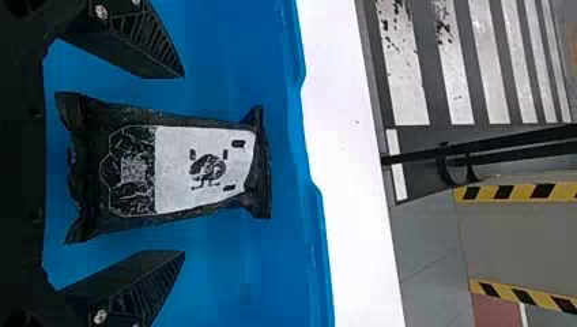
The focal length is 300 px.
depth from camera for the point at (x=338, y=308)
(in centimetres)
About 31.5 cm.
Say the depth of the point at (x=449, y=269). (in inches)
About 73.3 in.
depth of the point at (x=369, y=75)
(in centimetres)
About 162.4 cm.
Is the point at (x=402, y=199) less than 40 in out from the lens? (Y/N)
N.
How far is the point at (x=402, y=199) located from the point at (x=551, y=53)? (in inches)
About 181.0 in.
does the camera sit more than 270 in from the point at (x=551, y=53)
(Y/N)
N.
